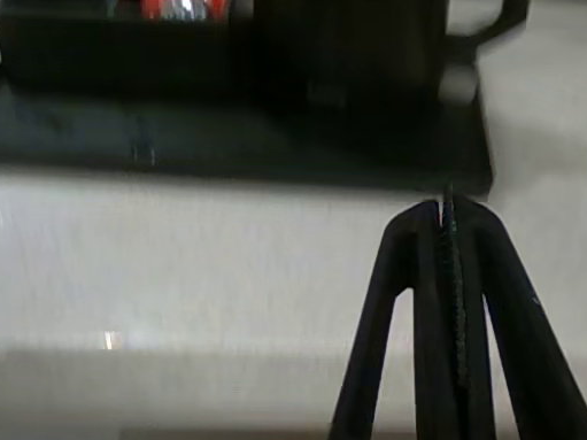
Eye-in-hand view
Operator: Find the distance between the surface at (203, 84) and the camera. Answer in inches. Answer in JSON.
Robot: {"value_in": 21.2}
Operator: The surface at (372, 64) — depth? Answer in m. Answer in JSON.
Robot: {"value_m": 0.478}
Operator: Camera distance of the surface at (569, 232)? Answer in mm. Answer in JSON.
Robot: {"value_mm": 428}
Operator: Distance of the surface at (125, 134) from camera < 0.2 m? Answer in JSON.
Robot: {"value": false}
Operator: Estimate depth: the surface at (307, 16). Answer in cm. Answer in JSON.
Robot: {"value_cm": 46.9}
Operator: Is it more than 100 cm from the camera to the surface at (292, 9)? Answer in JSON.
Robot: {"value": false}
